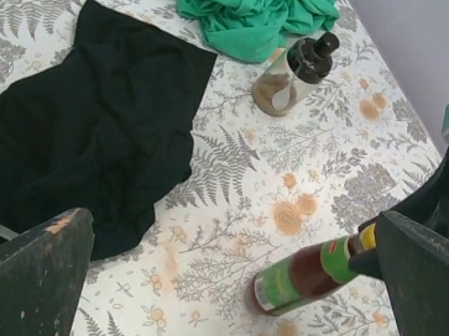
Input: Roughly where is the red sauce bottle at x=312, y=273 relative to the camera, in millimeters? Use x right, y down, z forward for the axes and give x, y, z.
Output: (69, 104, 450)
